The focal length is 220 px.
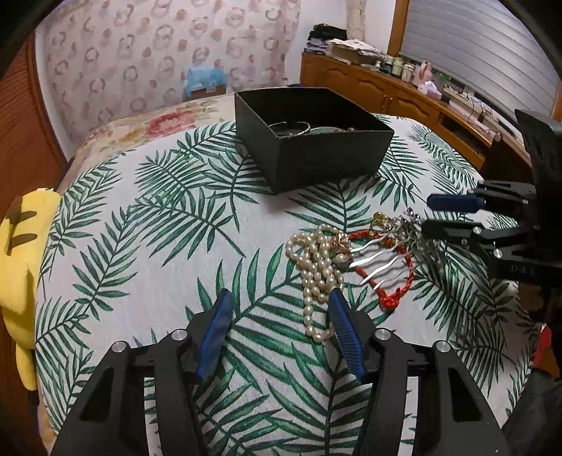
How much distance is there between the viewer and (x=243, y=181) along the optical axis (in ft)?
0.634

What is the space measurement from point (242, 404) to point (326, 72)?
2.127 m

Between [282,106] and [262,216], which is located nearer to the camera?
[262,216]

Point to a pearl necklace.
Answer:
[316, 260]

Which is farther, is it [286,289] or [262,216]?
[262,216]

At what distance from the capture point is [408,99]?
3.192 ft

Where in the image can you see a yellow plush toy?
[21,267]

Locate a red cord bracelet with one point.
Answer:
(390, 281)

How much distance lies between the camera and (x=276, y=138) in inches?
5.53

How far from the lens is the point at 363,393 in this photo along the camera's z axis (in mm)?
99

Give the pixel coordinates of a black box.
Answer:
(309, 140)

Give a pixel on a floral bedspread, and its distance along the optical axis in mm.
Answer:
(148, 126), 848 mm

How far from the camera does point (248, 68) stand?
1509 millimetres

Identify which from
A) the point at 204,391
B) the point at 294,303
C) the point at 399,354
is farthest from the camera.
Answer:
the point at 294,303

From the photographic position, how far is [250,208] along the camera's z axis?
0.573ft

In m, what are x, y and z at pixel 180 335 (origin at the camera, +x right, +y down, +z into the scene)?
(-0.039, 0.038, 0.072)

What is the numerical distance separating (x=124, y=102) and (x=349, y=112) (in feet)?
6.619

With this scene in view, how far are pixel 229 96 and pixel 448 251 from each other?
1326 mm

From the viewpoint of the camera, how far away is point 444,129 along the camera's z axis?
0.858 meters

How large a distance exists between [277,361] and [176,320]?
67 millimetres

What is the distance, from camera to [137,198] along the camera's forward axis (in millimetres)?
176

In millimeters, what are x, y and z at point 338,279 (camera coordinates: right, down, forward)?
(39, 28, 141)
